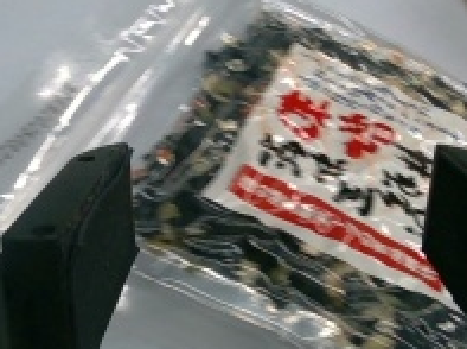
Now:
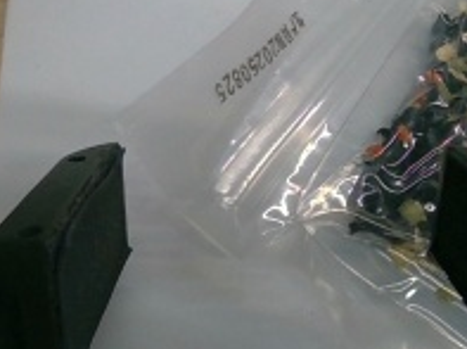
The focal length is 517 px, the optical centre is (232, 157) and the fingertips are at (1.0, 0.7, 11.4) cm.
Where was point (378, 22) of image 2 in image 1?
[148, 72]
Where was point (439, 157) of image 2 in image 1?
[193, 166]
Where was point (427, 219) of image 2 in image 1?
[182, 216]
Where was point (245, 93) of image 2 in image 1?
[22, 154]
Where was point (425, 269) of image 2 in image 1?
[175, 252]
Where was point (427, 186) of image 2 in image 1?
[182, 190]
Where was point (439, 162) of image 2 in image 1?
[192, 170]
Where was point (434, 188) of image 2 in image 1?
[188, 191]
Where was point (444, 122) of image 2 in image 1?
[199, 137]
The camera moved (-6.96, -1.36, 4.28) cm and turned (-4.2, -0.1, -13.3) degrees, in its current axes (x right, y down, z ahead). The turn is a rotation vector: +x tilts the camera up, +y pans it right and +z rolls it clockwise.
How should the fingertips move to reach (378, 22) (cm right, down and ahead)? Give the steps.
Match in image 1: (148, 72)
Lens distortion: small
With the camera's turn undone = (148, 72) rotated by (4.2, 0.1, 13.3) degrees = (174, 16)
Parallax in x = 174 - 378 = -204 px
Pixels from centre = 174 - 232 = -58 px
Depth = (focal length × move right - pixels from centre × move ahead) / parallax = (517 × (-6.96) - (-58) × 4.28) / (-204) = (-3598.32 - (-248.24)) / (-204) = -3350.08 / (-204) = 16.4 cm
Right of the camera = (x - centre x) × depth / focal length = (378 - 232) × 16.4 / 517 = 4.6 cm
Down from the camera = (y - centre y) × depth / focal length = (22 - 157) × 16.4 / 517 = -4.3 cm
Offset = (right, down, depth) - fingertips = (4.6, -4.3, 16.4) - (1.0, 0.7, 11.4) = (3.6, -5.0, 5.0) cm
If I closed now, would that point be between the fingertips? no
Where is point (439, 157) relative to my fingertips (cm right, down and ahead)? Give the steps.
Match in image 1: (193, 166)
Lens distortion: small
With the camera's turn undone = (193, 166) rotated by (4.2, 0.1, 13.3) degrees = (197, 119)
Parallax in x = 197 - 439 = -242 px
Pixels from centre = 197 - 232 = -35 px
Depth = (focal length × move right - pixels from centre × move ahead) / parallax = (517 × (-6.96) - (-35) × 4.28) / (-242) = (-3598.32 - (-149.8)) / (-242) = -3448.52 / (-242) = 14.3 cm
Right of the camera = (x - centre x) × depth / focal length = (439 - 232) × 14.3 / 517 = 5.7 cm
Down from the camera = (y - centre y) × depth / focal length = (157 - 157) × 14.3 / 517 = 0.0 cm
Offset = (right, down, depth) - fingertips = (5.7, 0.0, 14.3) - (1.0, 0.7, 11.4) = (4.7, -0.7, 2.9) cm
If I closed now, would that point be between the fingertips? no
